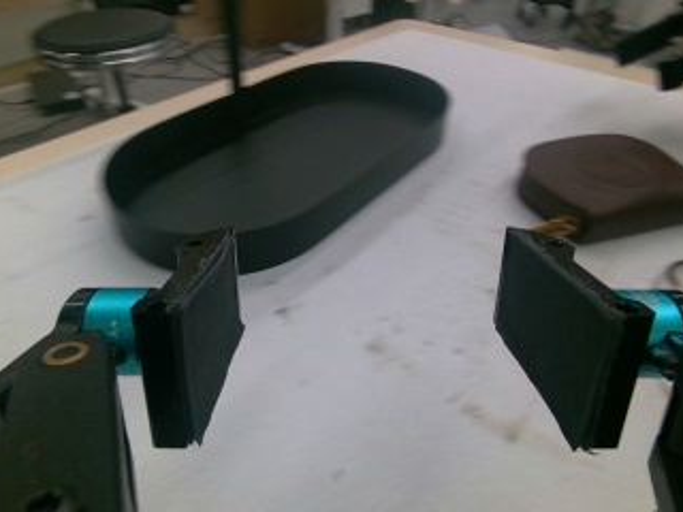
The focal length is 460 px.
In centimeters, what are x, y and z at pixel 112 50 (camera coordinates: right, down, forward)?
(-48.0, -43.1, 95.0)

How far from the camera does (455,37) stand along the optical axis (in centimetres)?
61.8

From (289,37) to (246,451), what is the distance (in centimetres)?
257.9

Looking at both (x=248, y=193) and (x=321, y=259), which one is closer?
(x=321, y=259)

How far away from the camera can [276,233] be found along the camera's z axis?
0.822 ft

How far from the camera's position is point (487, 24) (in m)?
2.81

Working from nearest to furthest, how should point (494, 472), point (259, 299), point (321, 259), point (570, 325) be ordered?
1. point (570, 325)
2. point (494, 472)
3. point (259, 299)
4. point (321, 259)

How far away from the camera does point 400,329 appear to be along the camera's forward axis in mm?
232

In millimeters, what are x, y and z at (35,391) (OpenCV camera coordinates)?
(-40, 18, 59)

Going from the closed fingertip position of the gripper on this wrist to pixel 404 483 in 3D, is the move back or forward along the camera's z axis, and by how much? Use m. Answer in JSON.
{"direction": "forward", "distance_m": 0.062}

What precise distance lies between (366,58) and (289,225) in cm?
36.3

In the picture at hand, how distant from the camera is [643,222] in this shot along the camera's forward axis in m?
0.29

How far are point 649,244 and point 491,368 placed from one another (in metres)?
0.15

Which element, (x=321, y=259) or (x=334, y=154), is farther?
(x=334, y=154)

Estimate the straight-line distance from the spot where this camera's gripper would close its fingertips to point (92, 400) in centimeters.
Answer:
6.8

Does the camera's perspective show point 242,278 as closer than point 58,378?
No

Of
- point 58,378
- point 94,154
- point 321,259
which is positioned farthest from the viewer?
point 94,154

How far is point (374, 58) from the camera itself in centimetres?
54.1

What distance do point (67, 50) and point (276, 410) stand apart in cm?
104.1

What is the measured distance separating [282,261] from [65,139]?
0.27 metres

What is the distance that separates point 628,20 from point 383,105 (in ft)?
10.05

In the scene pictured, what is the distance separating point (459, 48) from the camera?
0.58m

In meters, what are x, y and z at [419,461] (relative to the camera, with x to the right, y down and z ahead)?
(0.030, 0.081, 0.182)

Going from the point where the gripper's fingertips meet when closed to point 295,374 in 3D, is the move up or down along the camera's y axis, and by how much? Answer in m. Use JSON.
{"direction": "down", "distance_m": 0.047}

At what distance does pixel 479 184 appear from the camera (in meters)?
0.34

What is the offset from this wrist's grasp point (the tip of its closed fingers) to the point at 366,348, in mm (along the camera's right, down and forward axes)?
(5, 37, 109)

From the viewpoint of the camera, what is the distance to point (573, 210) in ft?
0.92
